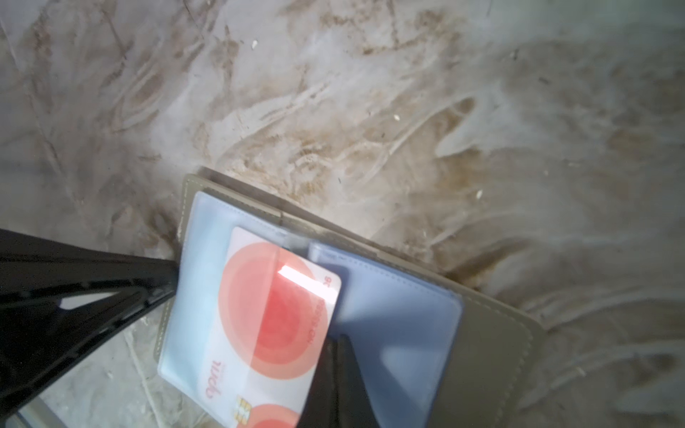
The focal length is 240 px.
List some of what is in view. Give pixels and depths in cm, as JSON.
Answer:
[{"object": "red-and-white card", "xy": [267, 325], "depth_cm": 10.1}]

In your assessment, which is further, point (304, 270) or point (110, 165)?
point (110, 165)

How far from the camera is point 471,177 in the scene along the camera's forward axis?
0.282ft

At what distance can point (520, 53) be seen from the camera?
3.16 inches

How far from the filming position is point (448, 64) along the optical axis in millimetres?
87

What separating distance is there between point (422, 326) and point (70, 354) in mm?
149

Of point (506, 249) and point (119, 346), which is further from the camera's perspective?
point (119, 346)

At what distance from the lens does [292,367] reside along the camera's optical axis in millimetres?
98

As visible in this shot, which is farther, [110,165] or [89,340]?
[110,165]

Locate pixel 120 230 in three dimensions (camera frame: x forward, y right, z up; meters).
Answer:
(0.148, -0.134, -0.011)

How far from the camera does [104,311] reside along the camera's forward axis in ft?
0.37

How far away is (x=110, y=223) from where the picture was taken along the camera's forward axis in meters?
0.15

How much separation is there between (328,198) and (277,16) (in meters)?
0.08

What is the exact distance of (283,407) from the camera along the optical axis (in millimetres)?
100

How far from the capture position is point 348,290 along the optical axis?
9.3 cm

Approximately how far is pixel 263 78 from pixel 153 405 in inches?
7.34

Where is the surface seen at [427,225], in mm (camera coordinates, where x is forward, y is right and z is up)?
(91, 34, -5)

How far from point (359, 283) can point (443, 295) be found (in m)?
0.03
